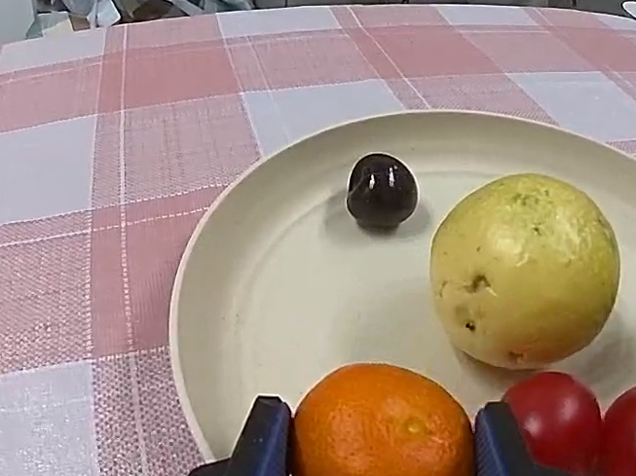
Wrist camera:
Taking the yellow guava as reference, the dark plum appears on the left side in the photo.
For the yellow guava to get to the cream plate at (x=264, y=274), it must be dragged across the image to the left.
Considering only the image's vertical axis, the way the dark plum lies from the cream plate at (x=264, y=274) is up.
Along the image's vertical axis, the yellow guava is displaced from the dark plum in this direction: down.
